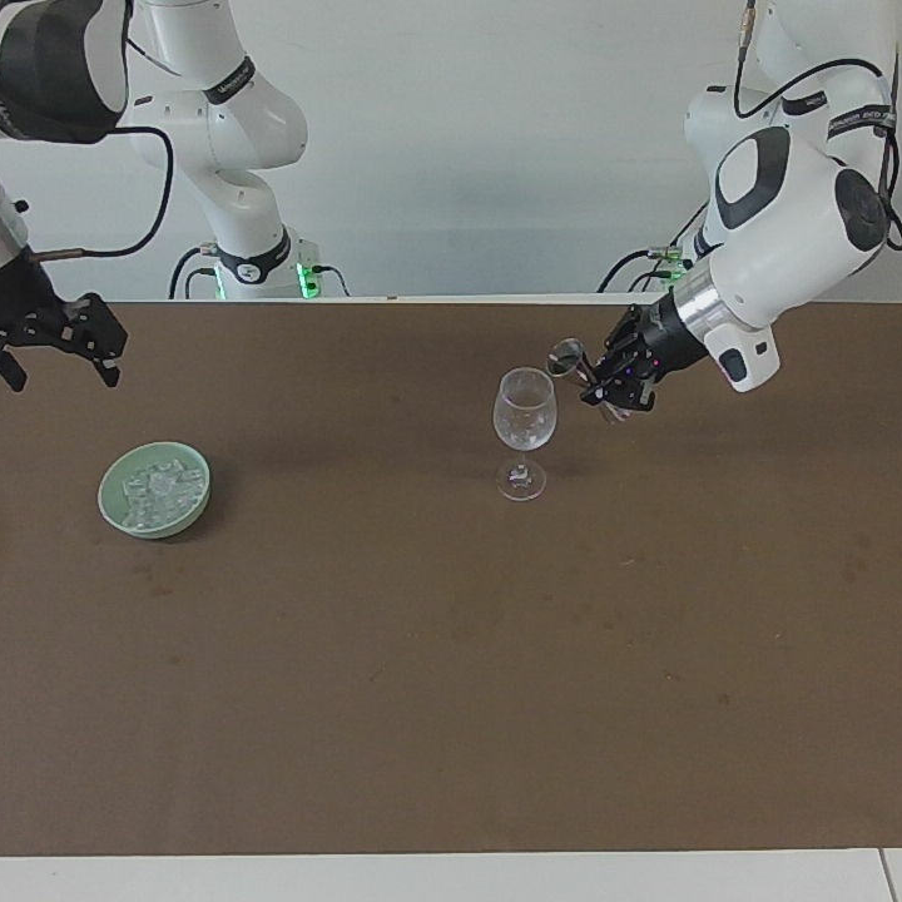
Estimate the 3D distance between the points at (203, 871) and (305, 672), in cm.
21.6
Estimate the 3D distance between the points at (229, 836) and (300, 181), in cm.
141.9
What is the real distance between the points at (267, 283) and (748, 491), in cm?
85.1
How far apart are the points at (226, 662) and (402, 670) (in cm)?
20.5
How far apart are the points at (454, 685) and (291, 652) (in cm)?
19.6
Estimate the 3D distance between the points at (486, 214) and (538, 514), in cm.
106.3
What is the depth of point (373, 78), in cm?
157.0
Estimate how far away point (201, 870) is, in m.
0.771
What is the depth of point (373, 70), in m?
1.559
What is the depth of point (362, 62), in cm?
154.3
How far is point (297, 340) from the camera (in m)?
1.197
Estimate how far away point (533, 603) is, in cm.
94.5
